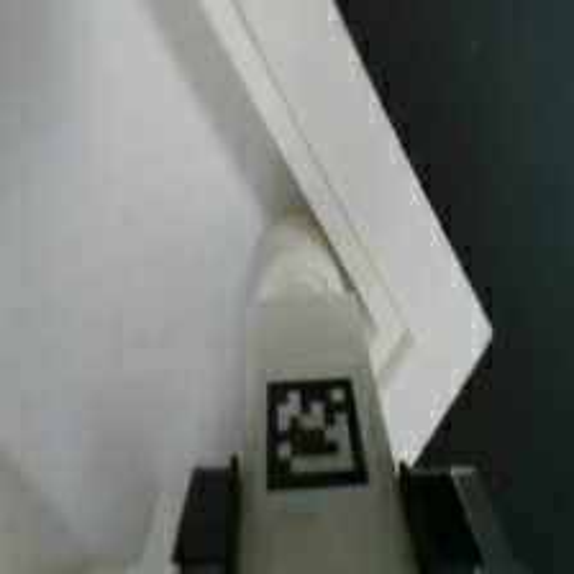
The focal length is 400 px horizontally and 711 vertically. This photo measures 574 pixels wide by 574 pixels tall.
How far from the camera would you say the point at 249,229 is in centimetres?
15.4

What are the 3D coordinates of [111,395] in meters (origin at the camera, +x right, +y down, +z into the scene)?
(-0.071, 0.025, 0.160)

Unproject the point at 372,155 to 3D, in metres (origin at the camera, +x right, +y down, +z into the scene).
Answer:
(0.025, -0.022, 0.125)

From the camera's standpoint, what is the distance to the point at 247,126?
0.483 feet

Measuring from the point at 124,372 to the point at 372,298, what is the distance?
0.319 feet

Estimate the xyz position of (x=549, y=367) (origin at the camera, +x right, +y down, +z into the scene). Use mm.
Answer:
(114, 21, 179)

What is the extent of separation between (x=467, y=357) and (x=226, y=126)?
0.097 meters

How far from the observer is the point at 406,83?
15.1 cm

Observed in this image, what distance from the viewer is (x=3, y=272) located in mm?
148

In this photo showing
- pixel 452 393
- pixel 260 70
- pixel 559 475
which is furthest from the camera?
pixel 559 475

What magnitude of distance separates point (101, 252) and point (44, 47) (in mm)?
43

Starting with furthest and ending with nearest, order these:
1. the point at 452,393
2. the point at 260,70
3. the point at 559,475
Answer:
the point at 559,475, the point at 452,393, the point at 260,70

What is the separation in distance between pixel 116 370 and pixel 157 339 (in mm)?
17

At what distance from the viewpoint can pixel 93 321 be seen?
15.5cm

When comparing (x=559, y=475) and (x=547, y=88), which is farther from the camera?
(x=559, y=475)

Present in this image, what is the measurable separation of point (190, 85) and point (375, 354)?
0.274 ft

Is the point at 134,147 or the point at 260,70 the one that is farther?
the point at 134,147

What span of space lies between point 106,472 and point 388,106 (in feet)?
0.454

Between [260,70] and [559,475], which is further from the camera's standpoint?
[559,475]

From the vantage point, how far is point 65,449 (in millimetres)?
162

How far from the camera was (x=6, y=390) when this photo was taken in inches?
6.13

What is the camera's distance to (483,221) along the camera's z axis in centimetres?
16.4

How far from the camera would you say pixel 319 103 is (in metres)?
0.121
